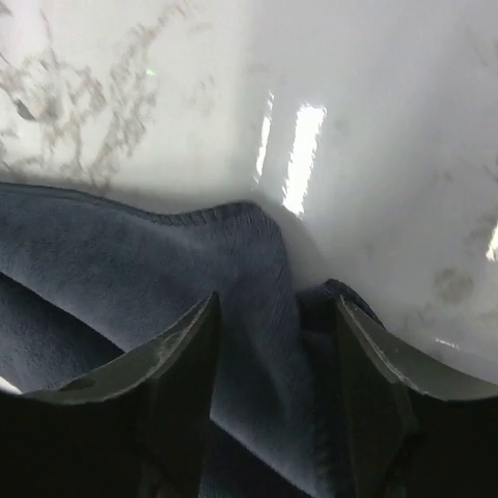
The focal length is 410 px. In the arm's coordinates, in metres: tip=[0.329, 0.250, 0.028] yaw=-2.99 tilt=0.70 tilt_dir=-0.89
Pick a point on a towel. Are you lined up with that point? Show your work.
Towel: pixel (66, 277)
Where the gripper would land if lowered straight down: (280, 301)
Gap right in the image: about -0.098 m
Gap up in the image: about 0.001 m
Image right, in the arm's axes = (cos(yaw), sin(yaw)) = (cos(-2.99), sin(-2.99)) = (-0.989, -0.151)
Image up, in the arm's axes = (-sin(yaw), cos(yaw)) = (0.151, -0.989)
Move = gap right * image right + gap up * image up = -0.098 * (-0.989, -0.151) + 0.001 * (0.151, -0.989) = (0.097, 0.014) m
Goal = tip + move = (0.329, 0.250) + (0.097, 0.014) = (0.426, 0.264) m
Length of the move = sqrt(0.097^2 + 0.014^2) = 0.098 m
Lined up (within 0.02 m)? 0.098 >= 0.02, so no
